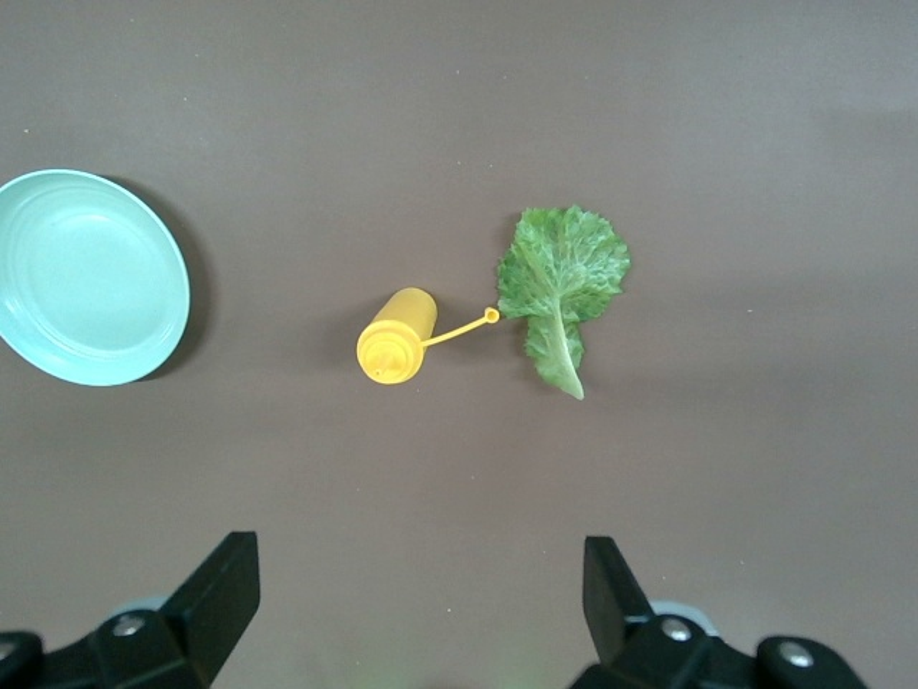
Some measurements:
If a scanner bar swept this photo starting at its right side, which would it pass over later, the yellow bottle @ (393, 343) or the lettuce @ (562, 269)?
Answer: the yellow bottle
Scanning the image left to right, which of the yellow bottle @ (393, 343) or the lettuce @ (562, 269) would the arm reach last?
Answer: the lettuce
